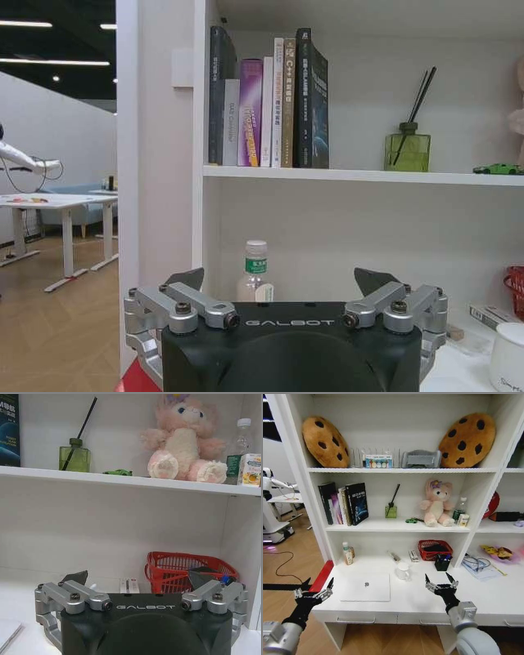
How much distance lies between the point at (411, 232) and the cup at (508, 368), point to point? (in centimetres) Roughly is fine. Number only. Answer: 36
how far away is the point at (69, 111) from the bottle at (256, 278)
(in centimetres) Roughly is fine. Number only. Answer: 546
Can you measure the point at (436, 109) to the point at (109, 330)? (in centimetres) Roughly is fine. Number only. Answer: 226
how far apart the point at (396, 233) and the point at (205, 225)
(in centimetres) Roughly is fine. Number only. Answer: 49
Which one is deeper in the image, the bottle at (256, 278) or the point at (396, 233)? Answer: point at (396, 233)
